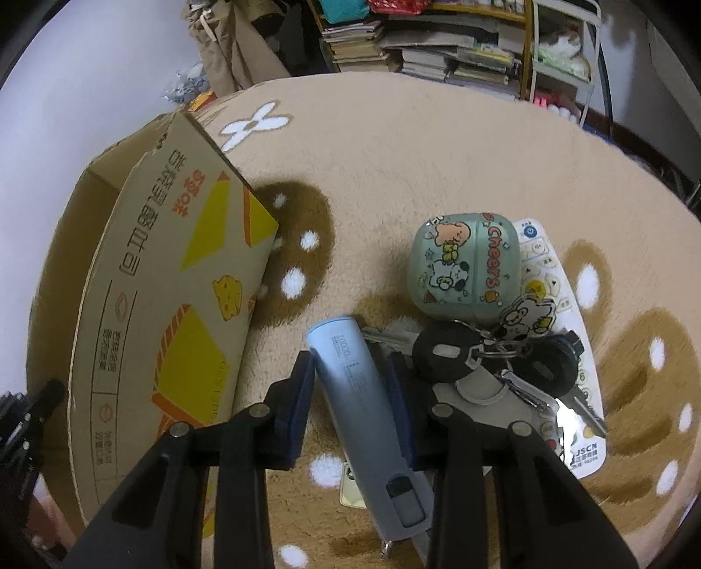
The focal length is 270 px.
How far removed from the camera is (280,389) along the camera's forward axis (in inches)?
3.58

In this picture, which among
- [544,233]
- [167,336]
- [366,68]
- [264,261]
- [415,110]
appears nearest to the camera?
[167,336]

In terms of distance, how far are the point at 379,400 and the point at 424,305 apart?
0.162 feet

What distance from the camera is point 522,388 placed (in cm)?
9.6

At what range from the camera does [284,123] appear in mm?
238

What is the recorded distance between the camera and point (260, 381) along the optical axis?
14.9 centimetres

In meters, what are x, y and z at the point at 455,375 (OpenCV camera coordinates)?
(0.046, 0.036, 0.105)

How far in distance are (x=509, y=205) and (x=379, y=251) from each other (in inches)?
3.64

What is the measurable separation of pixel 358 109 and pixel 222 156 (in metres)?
0.164

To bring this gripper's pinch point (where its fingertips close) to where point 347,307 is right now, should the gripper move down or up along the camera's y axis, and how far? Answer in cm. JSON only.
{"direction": "up", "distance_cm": 2.7}

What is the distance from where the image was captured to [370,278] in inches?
6.05

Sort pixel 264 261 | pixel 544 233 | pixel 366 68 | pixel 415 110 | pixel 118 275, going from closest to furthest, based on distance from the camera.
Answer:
pixel 118 275 → pixel 544 233 → pixel 264 261 → pixel 415 110 → pixel 366 68

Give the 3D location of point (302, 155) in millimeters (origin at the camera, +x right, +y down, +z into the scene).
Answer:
(-39, -116, 208)

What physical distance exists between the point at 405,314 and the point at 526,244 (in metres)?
0.080

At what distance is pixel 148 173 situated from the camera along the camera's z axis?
7.6 cm

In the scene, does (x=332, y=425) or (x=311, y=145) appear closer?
(x=332, y=425)

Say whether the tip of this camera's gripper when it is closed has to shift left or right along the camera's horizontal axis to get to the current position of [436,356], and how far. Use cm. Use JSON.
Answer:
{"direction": "right", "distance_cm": 3.8}

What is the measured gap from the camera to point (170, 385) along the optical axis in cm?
10.1

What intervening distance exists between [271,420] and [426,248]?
10.3 centimetres

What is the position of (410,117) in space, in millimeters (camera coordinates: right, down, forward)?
(54, -152, 197)

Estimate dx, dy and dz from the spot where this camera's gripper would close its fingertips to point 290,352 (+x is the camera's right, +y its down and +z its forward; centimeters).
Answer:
(-3.5, -0.1, 2.2)

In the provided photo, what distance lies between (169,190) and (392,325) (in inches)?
4.98

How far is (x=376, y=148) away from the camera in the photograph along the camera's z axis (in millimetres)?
190

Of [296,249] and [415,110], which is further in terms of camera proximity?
[415,110]

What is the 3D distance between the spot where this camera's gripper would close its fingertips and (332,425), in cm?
3.7

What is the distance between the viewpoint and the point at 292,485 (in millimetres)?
124

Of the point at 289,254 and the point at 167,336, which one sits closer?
the point at 167,336
